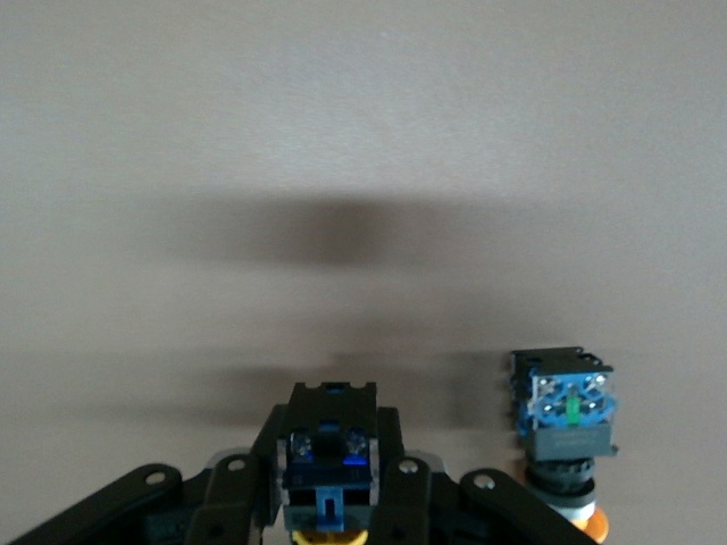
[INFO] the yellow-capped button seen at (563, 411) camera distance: 18.0 centimetres
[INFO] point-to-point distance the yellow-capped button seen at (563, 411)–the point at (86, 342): 21.2 centimetres
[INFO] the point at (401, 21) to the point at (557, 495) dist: 20.8 centimetres
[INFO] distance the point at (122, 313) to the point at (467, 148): 16.9 centimetres
